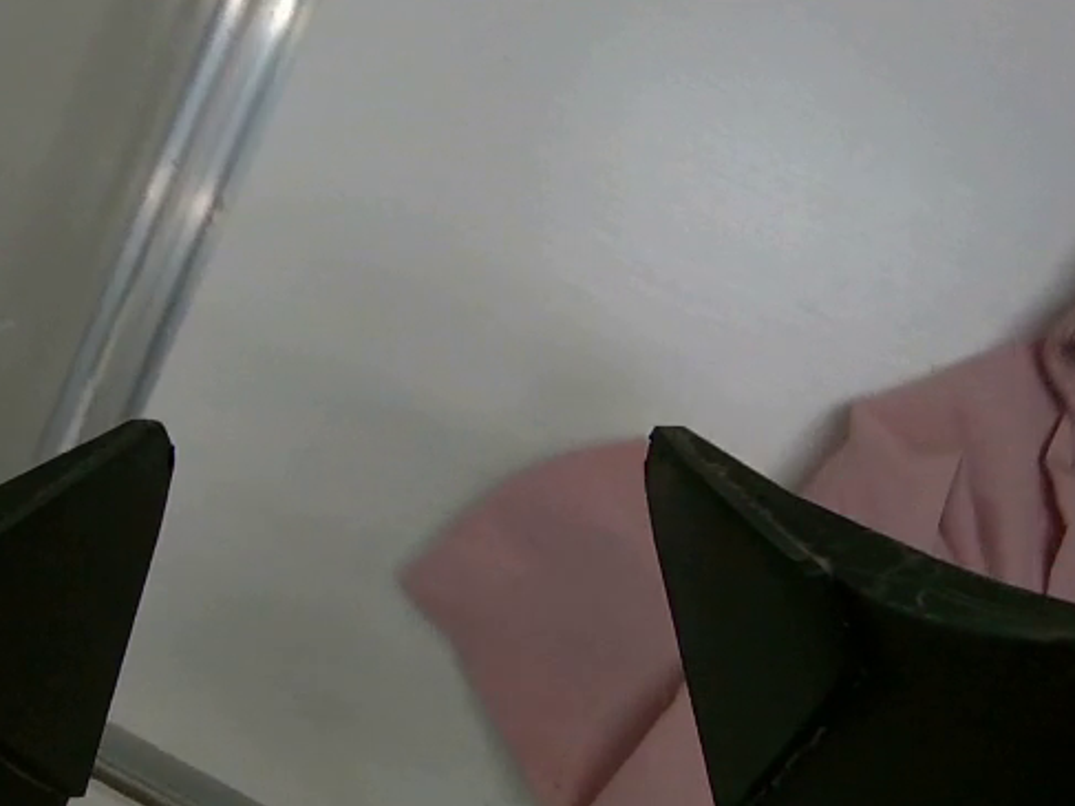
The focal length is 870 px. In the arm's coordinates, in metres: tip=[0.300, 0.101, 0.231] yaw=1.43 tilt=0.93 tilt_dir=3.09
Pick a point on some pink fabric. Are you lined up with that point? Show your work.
Pink fabric: at (1007, 464)
Where the gripper would land if lowered straight down: (487, 408)
Offset right in the picture ≈ 0.196 m
Offset up in the picture ≈ -0.019 m
Picture right, in the arm's axes = (cos(yaw), sin(yaw)) = (cos(1.43), sin(1.43)) = (0.140, 0.990)
Picture up, in the arm's axes = (-sin(yaw), cos(yaw)) = (-0.990, 0.140)
Move = offset right × picture right + offset up × picture up = 0.196 × (0.140, 0.990) + (-0.019) × (-0.990, 0.140) = (0.046, 0.191) m
Goal = tip + move = (0.300, 0.101) + (0.046, 0.191) = (0.346, 0.292) m
Length of the move = √(0.046² + 0.191²) = 0.196 m
Lined up (within 0.02 m)? 0.196 ≥ 0.02, so no
